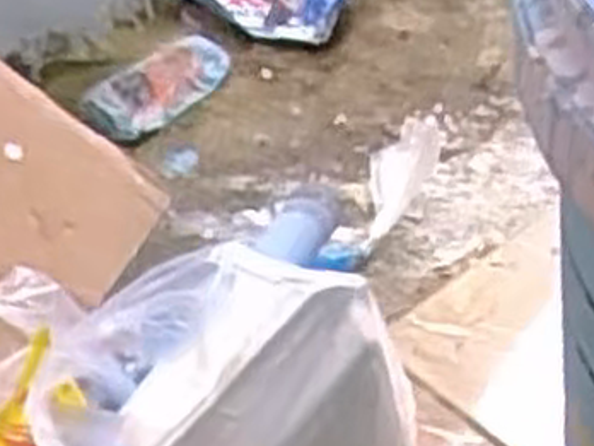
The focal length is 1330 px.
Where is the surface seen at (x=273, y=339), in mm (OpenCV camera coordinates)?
(-9, 45, 522)

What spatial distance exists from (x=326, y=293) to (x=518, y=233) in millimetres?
326

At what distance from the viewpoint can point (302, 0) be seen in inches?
41.27

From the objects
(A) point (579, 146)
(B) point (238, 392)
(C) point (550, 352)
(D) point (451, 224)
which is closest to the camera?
(A) point (579, 146)

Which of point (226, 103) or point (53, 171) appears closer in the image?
point (53, 171)

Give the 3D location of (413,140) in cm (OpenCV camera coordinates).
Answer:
(7.9, -5.5, 89.9)

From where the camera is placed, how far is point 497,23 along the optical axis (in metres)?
1.000

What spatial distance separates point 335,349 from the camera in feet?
1.738

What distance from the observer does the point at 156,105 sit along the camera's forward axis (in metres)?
0.987

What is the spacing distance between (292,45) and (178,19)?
9.6cm

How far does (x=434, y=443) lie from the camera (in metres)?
0.718

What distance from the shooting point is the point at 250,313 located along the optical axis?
1.706 ft

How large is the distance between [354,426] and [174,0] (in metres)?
0.578

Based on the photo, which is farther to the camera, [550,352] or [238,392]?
[550,352]

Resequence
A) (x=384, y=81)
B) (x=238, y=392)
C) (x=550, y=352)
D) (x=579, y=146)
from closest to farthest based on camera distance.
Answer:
(x=579, y=146)
(x=238, y=392)
(x=550, y=352)
(x=384, y=81)

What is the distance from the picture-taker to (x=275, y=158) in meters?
0.935

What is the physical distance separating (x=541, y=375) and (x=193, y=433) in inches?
11.54

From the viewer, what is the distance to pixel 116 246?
759mm

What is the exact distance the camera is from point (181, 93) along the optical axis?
99.3 centimetres

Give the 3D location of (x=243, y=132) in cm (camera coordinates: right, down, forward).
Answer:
(-3.8, -6.4, 95.6)

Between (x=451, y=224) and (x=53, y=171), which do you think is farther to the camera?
(x=451, y=224)

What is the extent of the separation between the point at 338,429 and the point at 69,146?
0.308 meters

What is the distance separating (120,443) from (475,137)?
47.8 centimetres
